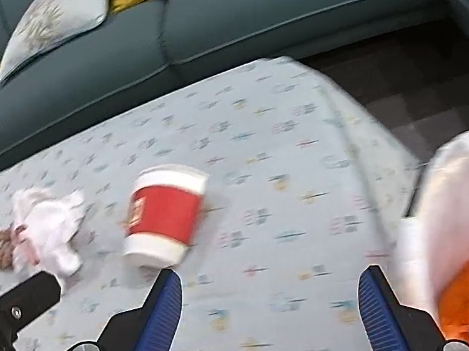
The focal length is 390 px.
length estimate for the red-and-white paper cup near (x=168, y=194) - 9.6 centimetres
